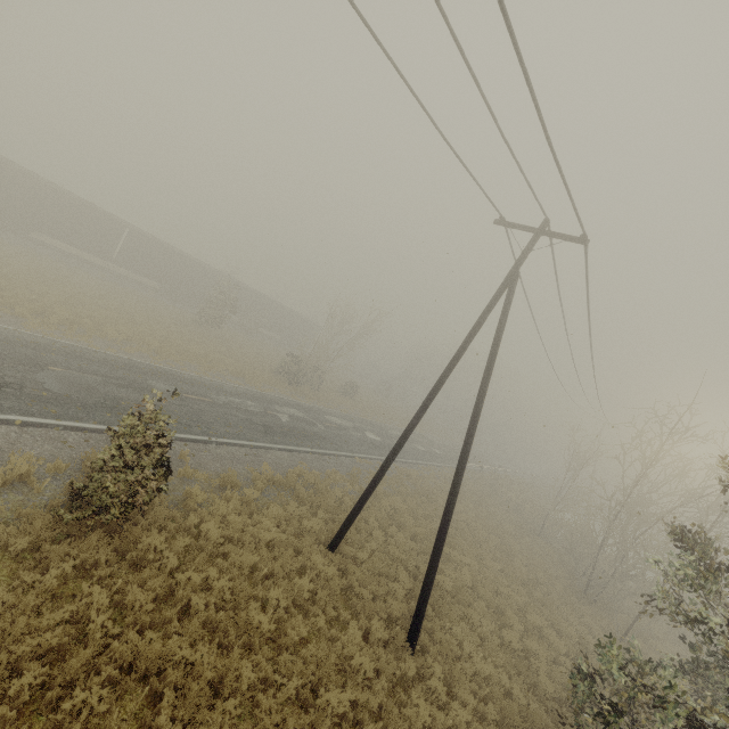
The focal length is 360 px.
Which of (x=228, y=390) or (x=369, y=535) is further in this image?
(x=228, y=390)

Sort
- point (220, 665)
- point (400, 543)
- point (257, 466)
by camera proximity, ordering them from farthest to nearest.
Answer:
1. point (257, 466)
2. point (400, 543)
3. point (220, 665)

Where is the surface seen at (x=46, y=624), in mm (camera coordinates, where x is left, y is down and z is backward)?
(5101, 4170, -5840)

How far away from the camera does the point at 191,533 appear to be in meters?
9.72

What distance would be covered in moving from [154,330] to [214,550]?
67.4 feet

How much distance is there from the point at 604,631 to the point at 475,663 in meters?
11.8

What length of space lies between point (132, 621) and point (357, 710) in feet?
15.7

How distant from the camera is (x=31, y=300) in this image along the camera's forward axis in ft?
61.1

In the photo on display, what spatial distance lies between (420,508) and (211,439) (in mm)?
11686

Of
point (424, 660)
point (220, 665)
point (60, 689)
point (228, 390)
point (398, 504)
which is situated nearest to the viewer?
point (60, 689)

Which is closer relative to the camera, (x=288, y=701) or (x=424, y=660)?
(x=288, y=701)

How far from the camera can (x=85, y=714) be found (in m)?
5.10

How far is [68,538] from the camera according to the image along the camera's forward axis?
7.87 metres

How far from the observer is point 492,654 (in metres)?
11.1

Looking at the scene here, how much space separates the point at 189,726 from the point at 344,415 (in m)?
25.8

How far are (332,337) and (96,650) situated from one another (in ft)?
91.0

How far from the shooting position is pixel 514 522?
26672mm

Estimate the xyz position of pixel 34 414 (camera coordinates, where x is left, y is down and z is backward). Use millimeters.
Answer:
(9485, 1425, -10484)

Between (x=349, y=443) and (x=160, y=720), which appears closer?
(x=160, y=720)

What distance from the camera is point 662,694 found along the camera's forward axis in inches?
253

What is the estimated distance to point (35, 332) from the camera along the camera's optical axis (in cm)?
1588

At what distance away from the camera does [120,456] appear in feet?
24.8

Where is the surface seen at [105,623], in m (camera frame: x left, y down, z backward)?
(4.40, 4.40, -6.19)
